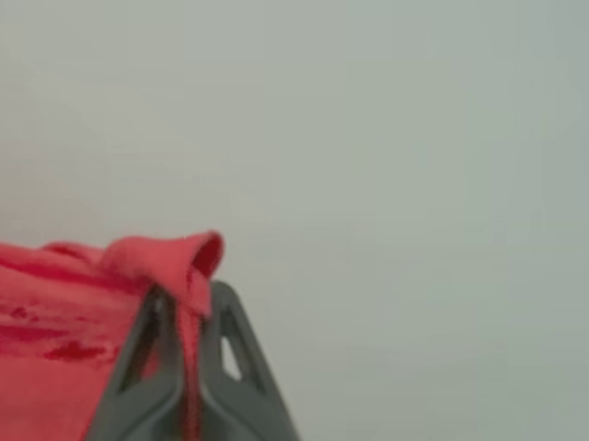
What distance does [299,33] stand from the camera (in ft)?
0.804

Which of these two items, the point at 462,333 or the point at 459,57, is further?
the point at 462,333

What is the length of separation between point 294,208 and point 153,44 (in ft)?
0.294

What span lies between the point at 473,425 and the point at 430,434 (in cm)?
2.1

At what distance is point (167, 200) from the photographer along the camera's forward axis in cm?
26.7

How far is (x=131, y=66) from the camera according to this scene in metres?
0.245

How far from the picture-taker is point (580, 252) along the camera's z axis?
28.5 centimetres

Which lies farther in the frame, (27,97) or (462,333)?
(462,333)

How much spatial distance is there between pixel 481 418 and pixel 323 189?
0.146m

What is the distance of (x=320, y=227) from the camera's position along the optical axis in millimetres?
275

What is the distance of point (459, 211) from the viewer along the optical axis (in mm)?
275

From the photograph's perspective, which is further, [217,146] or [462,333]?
[462,333]

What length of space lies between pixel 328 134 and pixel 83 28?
0.107m

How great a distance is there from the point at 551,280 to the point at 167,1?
0.658ft

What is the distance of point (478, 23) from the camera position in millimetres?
249

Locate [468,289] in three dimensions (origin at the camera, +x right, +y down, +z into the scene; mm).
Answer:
(76, 31, 290)

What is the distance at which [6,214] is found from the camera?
0.265m

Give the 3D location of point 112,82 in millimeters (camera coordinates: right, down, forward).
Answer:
(-74, -57, 247)

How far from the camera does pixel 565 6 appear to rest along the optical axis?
0.250m

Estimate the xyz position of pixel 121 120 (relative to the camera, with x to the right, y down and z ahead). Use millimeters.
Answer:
(-72, -42, 253)

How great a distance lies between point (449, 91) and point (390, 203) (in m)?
0.050
